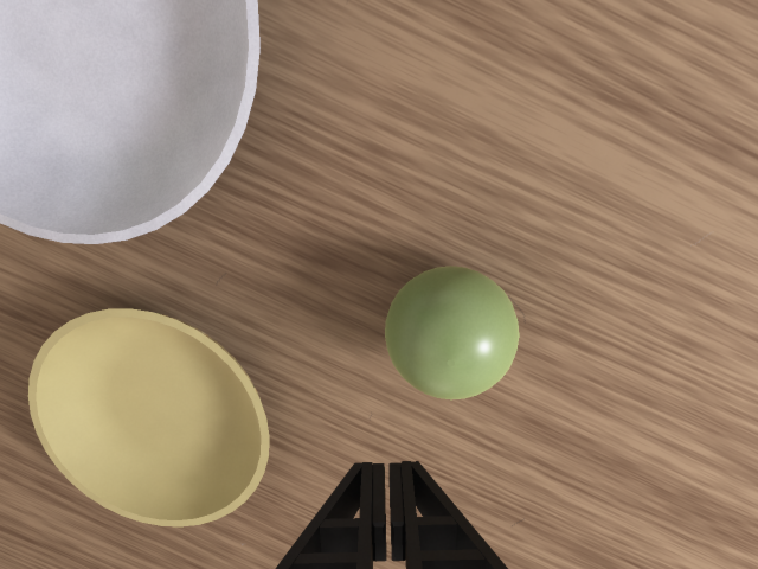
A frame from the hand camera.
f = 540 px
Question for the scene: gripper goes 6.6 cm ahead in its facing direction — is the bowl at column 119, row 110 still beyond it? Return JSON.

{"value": true}

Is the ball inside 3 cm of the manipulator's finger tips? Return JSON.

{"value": false}

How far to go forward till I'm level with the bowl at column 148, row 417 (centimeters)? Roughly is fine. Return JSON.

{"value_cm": 10}

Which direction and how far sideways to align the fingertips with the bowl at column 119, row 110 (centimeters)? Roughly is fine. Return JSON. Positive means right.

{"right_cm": -8}

